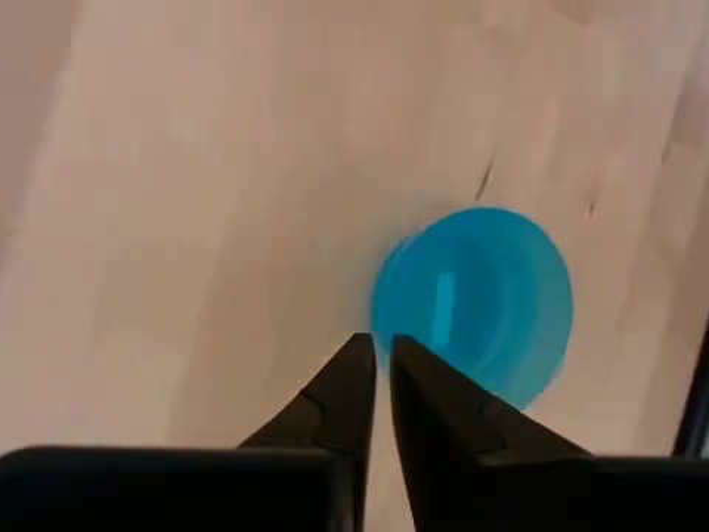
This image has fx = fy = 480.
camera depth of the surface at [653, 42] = 36.0 centimetres
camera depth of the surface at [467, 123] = 30.8 centimetres
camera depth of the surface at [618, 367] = 36.7 centimetres
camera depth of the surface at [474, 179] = 31.2 centimetres
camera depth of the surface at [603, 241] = 35.4 centimetres
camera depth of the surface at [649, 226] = 36.9 centimetres
